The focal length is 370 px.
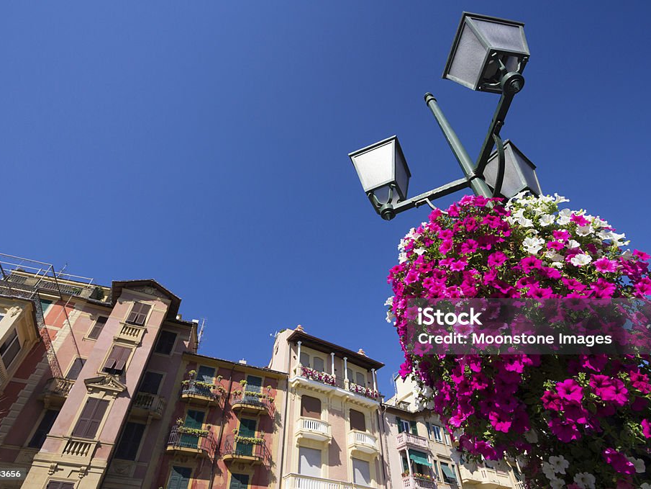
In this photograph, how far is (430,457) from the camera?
1027 inches

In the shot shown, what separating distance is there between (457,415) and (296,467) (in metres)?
22.0

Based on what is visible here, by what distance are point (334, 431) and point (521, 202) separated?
24342mm

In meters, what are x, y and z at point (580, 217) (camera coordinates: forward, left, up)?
(3.30, -2.35, 0.25)

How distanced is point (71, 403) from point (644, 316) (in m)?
22.1

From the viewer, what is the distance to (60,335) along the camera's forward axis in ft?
69.4

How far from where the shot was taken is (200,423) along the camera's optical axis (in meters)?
21.1

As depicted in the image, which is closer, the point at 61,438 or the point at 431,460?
the point at 61,438

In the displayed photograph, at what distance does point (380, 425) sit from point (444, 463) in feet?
17.8

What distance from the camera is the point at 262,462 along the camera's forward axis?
20.7 metres

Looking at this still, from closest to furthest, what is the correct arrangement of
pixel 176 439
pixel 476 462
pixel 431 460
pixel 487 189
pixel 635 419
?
pixel 635 419
pixel 476 462
pixel 487 189
pixel 176 439
pixel 431 460

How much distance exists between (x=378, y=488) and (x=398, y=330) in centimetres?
2401

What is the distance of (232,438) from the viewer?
21297 millimetres

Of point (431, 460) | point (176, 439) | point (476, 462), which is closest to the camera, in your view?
point (476, 462)

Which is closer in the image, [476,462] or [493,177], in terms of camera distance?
[476,462]

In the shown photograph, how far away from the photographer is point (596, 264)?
292cm

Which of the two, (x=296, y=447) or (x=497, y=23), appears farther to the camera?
(x=296, y=447)

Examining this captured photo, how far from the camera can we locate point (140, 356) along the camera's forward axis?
2075 cm

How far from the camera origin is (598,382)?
237cm

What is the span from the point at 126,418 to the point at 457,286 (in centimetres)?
2083

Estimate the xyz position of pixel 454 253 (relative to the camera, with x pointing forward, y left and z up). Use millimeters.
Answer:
(3480, -1244, -84)

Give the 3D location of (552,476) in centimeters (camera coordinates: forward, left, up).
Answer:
(254, -161, -164)

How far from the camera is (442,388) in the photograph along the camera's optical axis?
328cm
